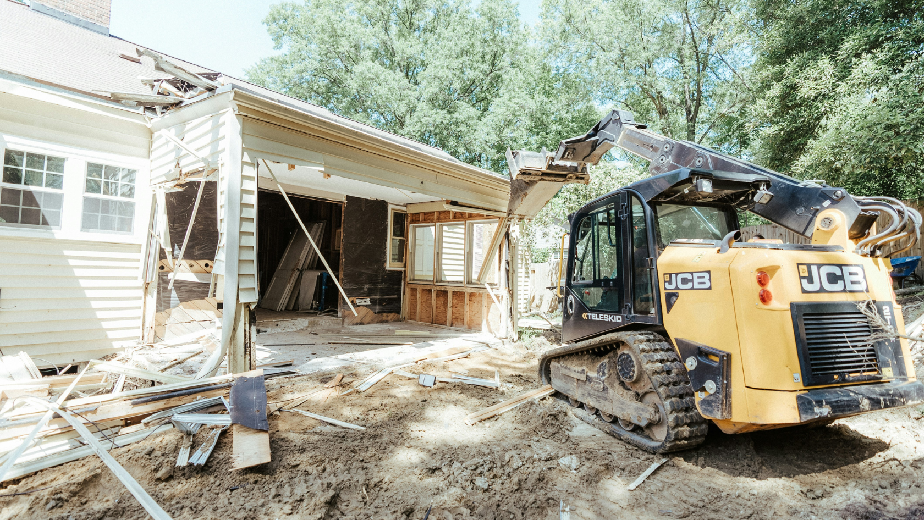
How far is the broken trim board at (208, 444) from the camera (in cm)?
303.1
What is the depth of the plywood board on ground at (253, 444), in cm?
297.1
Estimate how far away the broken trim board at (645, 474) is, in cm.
305.5
